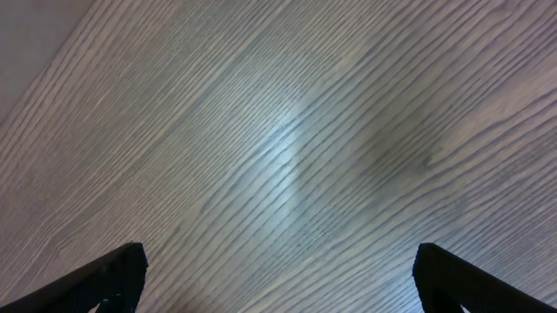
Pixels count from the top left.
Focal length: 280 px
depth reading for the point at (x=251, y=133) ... 29.7 cm.
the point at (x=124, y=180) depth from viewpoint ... 33.3 cm.
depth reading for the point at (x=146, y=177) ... 32.7 cm.
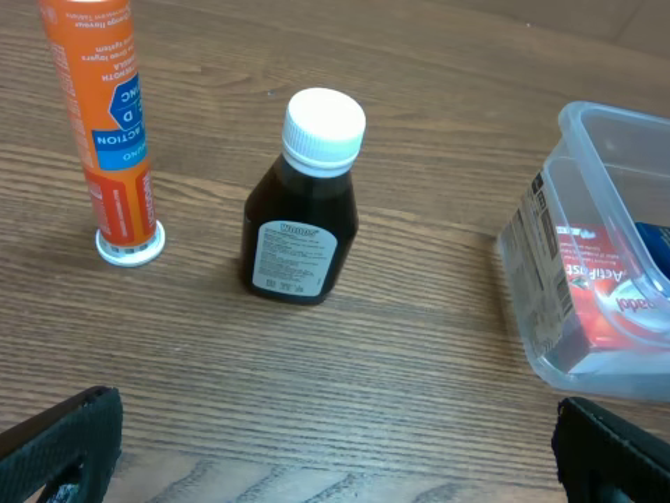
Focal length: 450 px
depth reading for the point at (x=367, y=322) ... 24.6 cm.
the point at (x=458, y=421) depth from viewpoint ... 22.3 cm.
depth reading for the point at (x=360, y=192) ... 30.6 cm.
